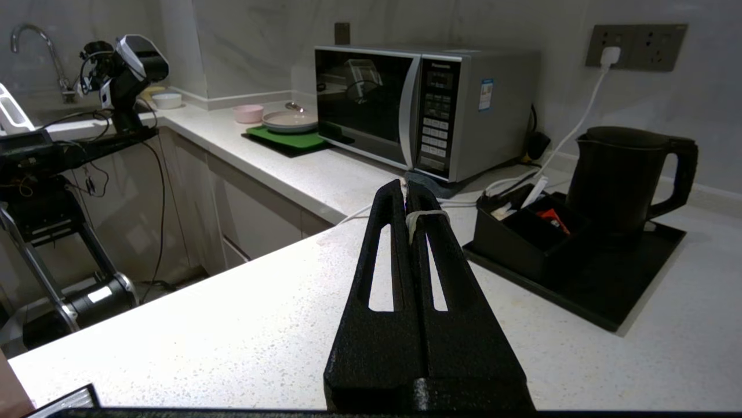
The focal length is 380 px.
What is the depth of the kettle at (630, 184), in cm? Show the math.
Real size ≈ 17.9 cm
Edges: (621, 238), (640, 130)
Size in pixels = √((640 - 621)² + (238 - 130)²) = 110 px
Distance from the camera = focal length × real size / size in pixels = 380 × 17.9 / 110 = 61.8 cm
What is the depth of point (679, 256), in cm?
62.6
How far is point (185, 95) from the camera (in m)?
1.643
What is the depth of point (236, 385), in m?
0.405
